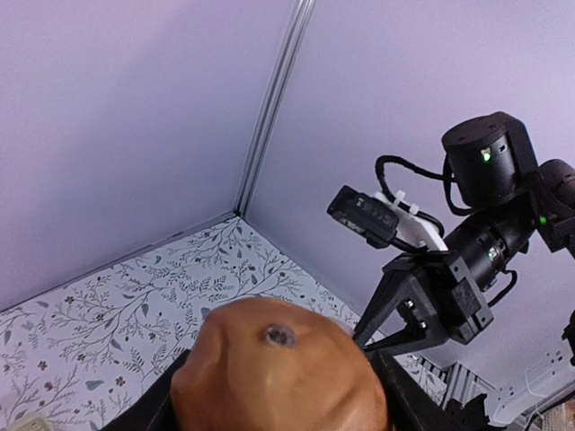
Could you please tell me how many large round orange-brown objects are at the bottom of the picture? There is one large round orange-brown object.
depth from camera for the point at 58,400 That's 0.323 meters.
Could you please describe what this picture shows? A round orange-brown object is seen close up above a white surface with a leafy print, with a black robot arm on the right and pale lavender walls behind.
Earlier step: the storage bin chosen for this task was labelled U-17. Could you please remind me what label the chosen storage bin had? The chosen storage bin was labelled U-17.
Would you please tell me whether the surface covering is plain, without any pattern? No, it has a pattern of leaves and branches.
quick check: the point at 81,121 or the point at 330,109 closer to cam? Closer: the point at 81,121
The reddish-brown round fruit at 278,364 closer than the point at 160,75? Yes
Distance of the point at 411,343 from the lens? About 0.204 meters from the camera.
